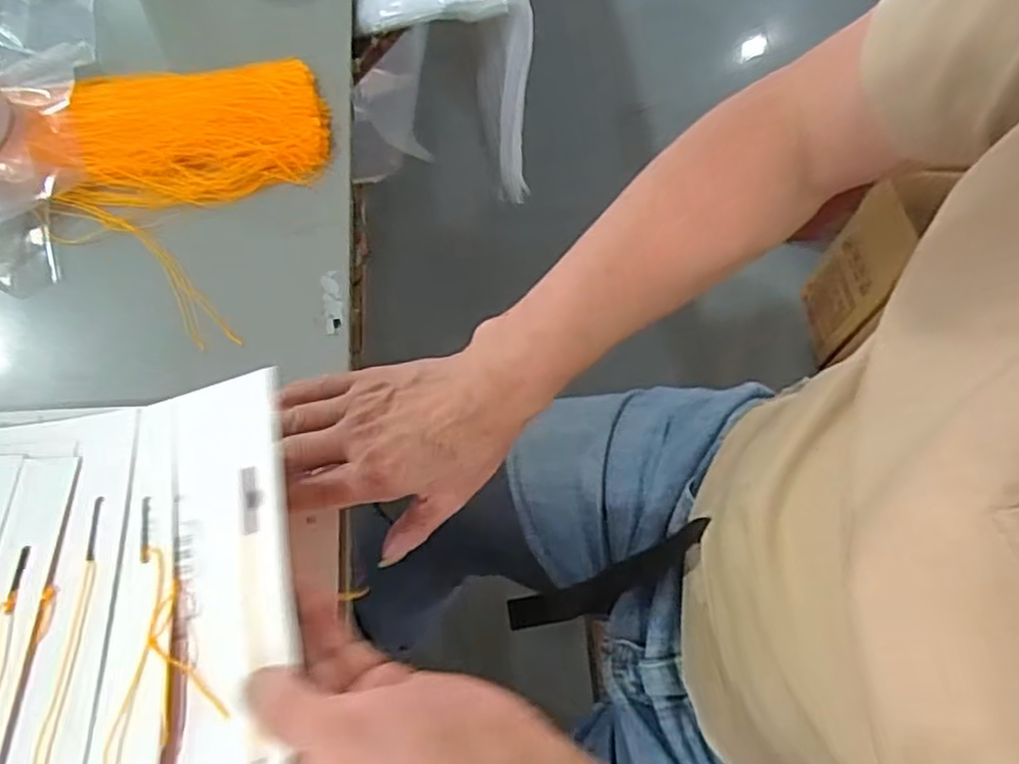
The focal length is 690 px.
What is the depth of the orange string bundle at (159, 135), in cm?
54.5
